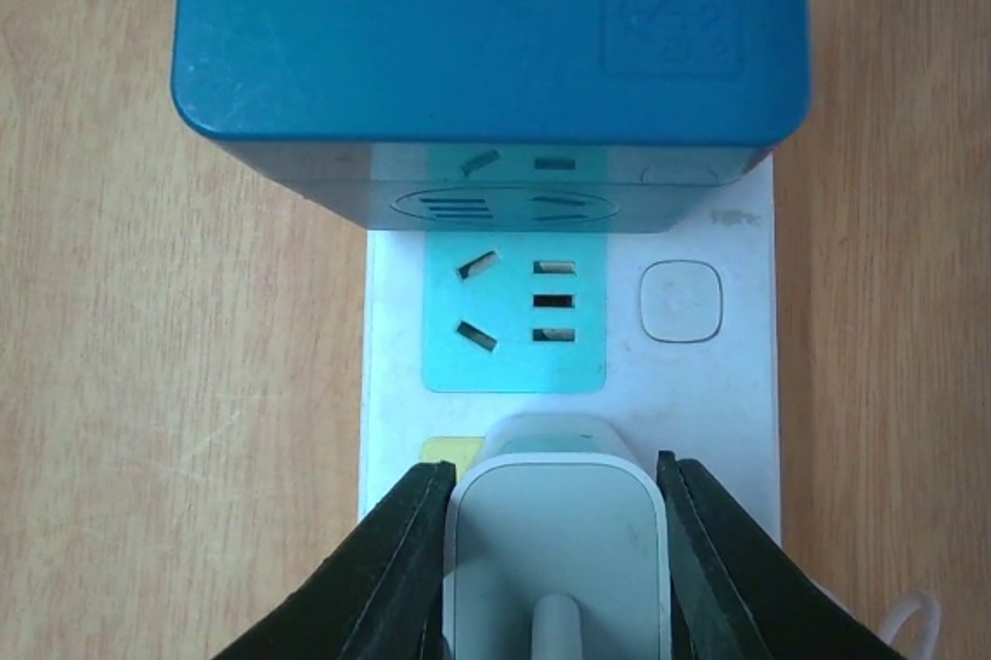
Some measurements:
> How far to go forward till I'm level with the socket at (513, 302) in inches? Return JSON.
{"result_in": 1.5}
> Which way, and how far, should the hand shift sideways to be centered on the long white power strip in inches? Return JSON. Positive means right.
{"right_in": 1.0}
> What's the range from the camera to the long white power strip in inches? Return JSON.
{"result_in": 5.0}
